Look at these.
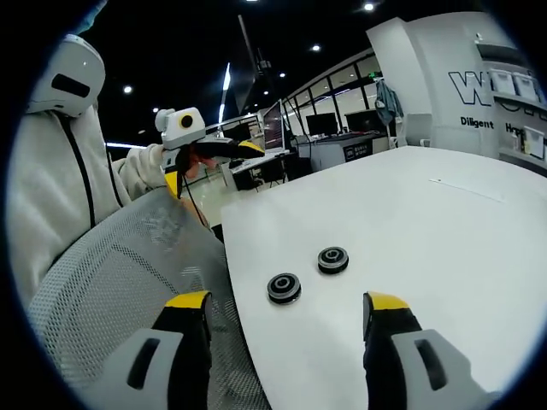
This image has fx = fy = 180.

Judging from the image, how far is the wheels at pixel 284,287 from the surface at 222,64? 13.0 feet
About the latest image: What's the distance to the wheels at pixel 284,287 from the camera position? 0.7 feet
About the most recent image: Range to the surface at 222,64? 8.4 feet
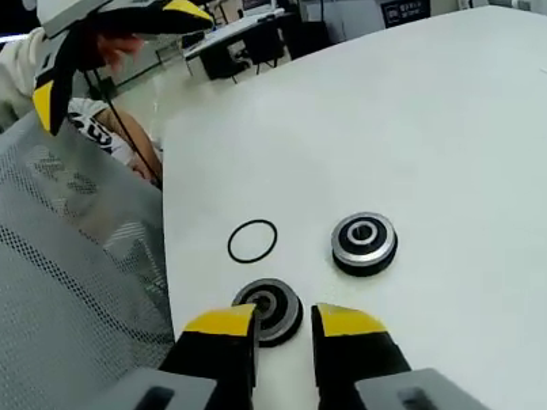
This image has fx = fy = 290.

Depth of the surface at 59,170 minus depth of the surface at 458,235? 0.2 feet
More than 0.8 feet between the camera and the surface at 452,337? no
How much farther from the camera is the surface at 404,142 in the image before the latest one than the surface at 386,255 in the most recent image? 5.9 feet
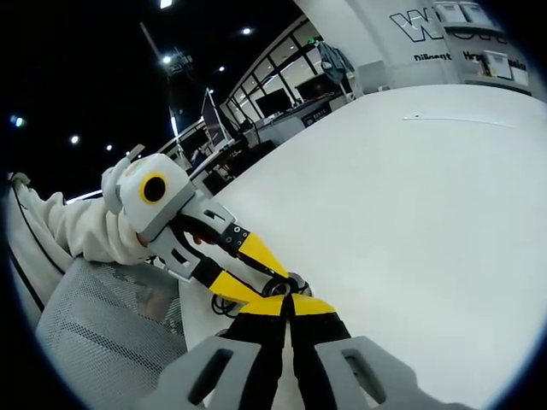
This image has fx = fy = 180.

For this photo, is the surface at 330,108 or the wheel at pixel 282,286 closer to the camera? the wheel at pixel 282,286
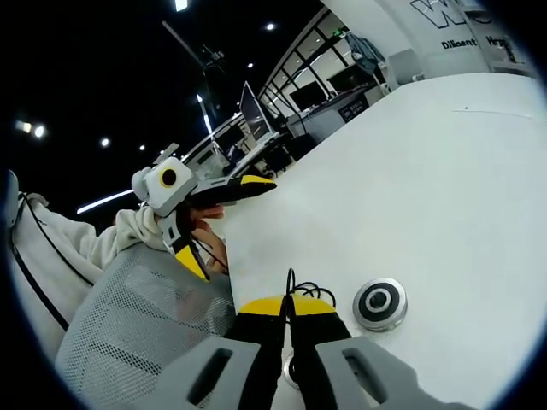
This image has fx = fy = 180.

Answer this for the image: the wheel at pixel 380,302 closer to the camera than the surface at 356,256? yes
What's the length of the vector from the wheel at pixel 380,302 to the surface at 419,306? 0.1 feet
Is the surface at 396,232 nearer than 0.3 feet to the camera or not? no
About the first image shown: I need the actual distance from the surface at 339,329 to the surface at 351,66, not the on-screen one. 14.5 feet
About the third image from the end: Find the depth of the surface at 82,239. 0.7 feet
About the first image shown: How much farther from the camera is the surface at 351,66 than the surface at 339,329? 8.7 feet
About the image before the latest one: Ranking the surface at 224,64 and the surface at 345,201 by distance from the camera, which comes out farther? the surface at 224,64
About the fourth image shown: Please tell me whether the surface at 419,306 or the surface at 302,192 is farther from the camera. the surface at 302,192
